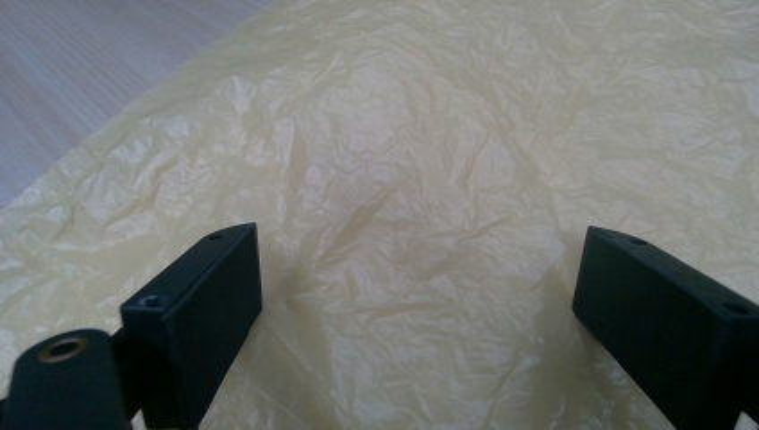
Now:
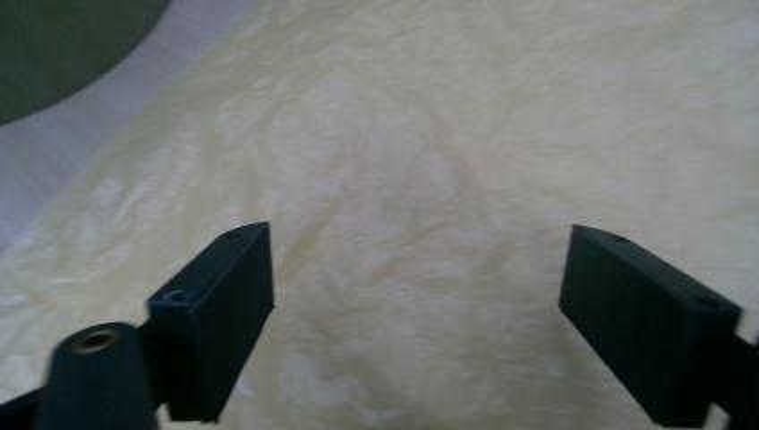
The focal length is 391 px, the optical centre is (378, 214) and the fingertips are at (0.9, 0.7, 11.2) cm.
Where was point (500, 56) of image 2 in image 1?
[563, 55]
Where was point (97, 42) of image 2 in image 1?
out of view
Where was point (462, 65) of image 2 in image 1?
[524, 60]
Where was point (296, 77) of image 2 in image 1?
[349, 54]
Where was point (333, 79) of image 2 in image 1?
[390, 59]
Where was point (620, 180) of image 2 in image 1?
[699, 188]
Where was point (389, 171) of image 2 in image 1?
[449, 158]
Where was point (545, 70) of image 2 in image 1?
[611, 73]
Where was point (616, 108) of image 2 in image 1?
[690, 115]
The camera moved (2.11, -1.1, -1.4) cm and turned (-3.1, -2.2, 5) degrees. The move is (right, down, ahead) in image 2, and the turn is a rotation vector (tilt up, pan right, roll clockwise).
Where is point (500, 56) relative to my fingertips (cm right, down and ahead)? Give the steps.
In image 1: (563, 55)
Lens distortion: small
Without the rotation = (563, 55) rotated by (3.1, 2.2, -5) degrees = (570, 9)
Disparity in x = 570 − 500 = 70 px
Pixels from centre = 570 − 378 = 192 px
Depth = (focal length × move right − pixels from centre × move ahead) / disparity = (391 × 2.11 − 192 × (-1.4)) / 70 = (825.01 − (-268.8)) / 70 = 1093.81 / 70 = 15.6 cm
Right of the camera = (x − centre x) × depth / focal length = (500 − 378) × 15.6 / 391 = 4.9 cm
Down from the camera = (y − centre y) × depth / focal length = (56 − 214) × 15.6 / 391 = -6.3 cm
Offset = (right, down, depth) − fingertips = (4.9, -6.3, 15.6) − (0.9, 0.7, 11.2) = (4.0, -7.0, 4.4) cm
Is that point where the fingertips would close? no
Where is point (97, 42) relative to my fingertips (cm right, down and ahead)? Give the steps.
In image 1: out of view, so can't triangulate
Depth by eye ≈ 16.2 cm
Right of the camera ≈ -11.8 cm
Down from the camera ≈ -7.2 cm
Offset = (right, down, depth) − fingertips = (-11.8, -7.2, 16.2) − (0.9, 0.7, 11.2) = (-12.7, -7.9, 5.0) cm
Is that point where the fingertips would close? no
